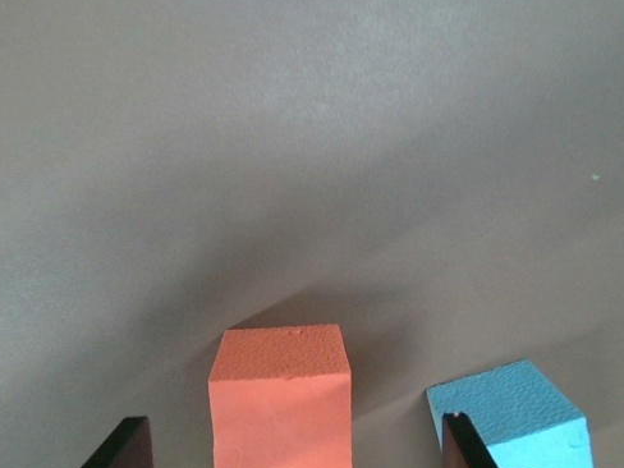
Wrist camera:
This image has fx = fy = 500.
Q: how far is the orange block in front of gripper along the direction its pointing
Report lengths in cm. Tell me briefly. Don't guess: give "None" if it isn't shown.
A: About 3.7 centimetres.
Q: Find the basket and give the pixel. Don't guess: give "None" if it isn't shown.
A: None
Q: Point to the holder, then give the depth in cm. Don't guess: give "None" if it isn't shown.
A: None
